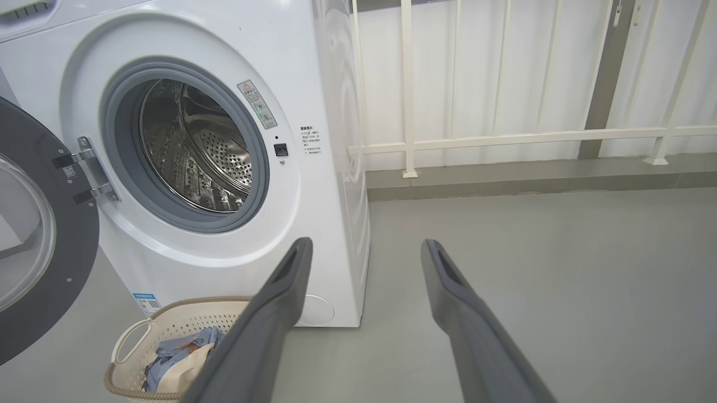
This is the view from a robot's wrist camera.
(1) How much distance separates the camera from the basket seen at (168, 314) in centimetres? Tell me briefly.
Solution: Maybe 63.3 centimeters.
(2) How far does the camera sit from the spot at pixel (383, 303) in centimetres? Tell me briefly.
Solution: Approximately 75.1 centimeters.
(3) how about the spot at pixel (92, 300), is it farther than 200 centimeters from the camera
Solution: No.
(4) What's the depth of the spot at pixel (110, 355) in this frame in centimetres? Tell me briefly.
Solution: That's 68.5 centimeters.
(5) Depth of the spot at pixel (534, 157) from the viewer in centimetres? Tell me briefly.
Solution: 138.9 centimeters, roughly.
